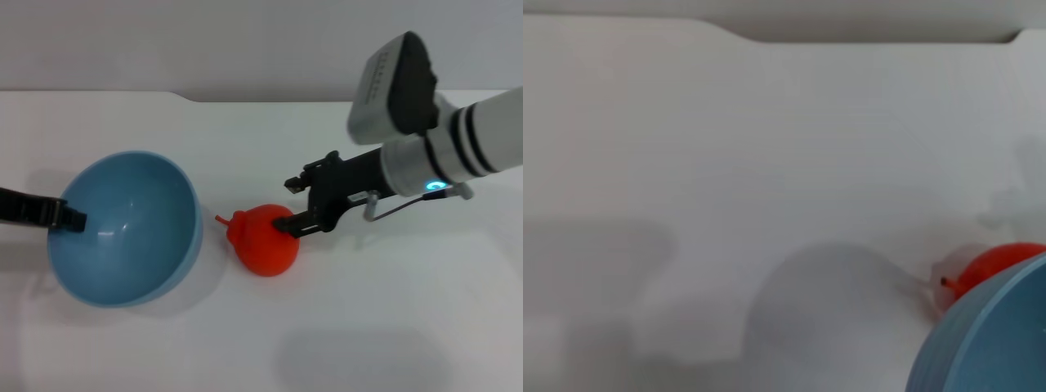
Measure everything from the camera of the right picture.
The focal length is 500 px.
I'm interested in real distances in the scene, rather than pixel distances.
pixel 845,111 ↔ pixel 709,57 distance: 118 mm
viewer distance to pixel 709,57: 396 mm
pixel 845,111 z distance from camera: 414 mm
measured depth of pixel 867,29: 496 mm
